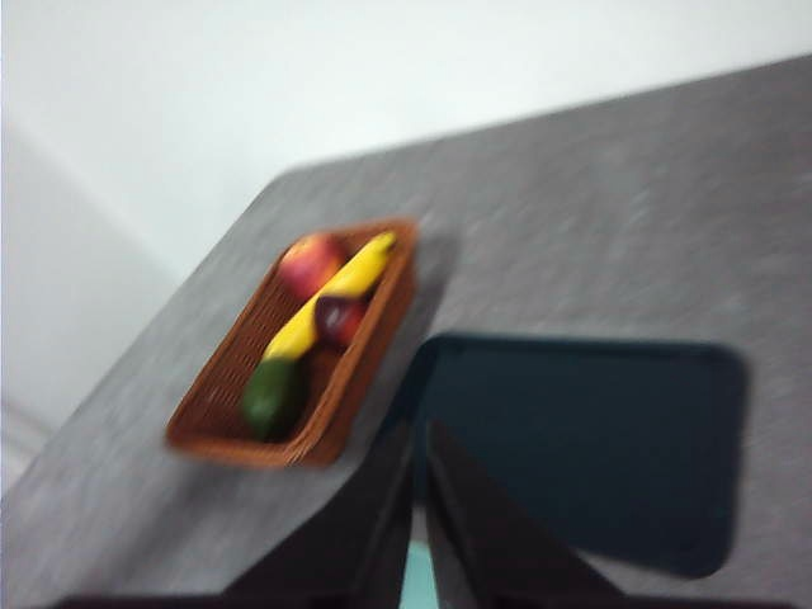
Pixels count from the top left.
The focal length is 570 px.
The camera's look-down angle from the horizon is 36 degrees.
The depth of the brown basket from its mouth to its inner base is 59 mm.
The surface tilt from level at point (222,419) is 76 degrees.
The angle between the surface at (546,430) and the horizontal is 0 degrees.
